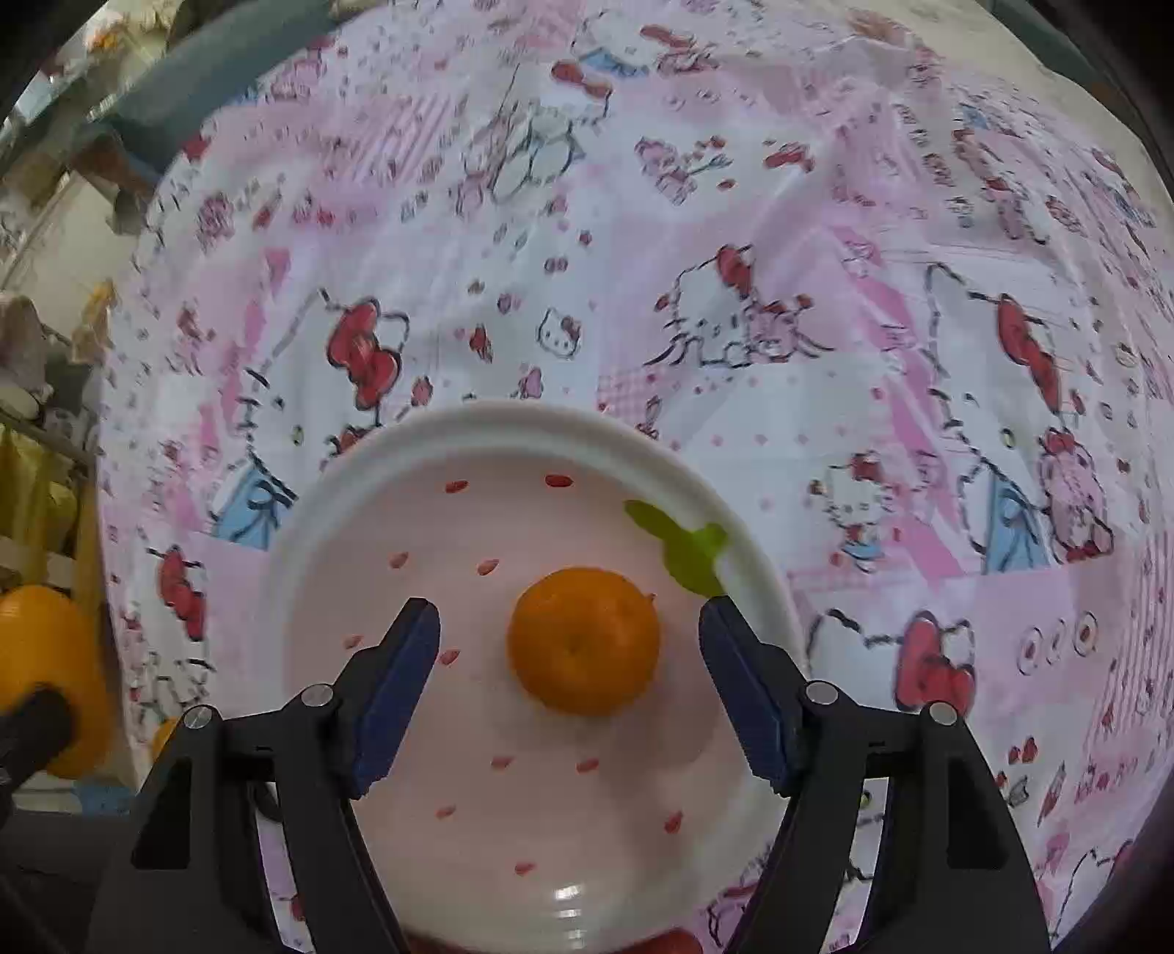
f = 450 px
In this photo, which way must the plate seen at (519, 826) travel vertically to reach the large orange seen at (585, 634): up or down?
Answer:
Up.
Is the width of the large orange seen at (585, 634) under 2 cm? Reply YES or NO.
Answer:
NO.
